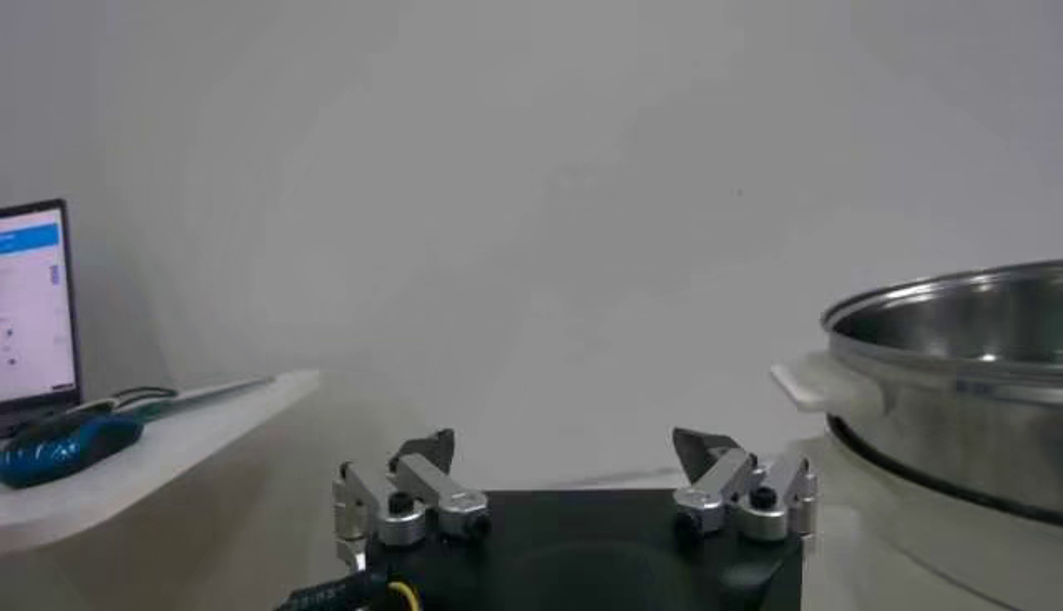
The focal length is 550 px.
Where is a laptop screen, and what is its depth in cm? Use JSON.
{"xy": [34, 306], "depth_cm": 63.8}
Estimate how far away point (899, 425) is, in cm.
30.0
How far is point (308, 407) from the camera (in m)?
0.72
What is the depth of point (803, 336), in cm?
64.2
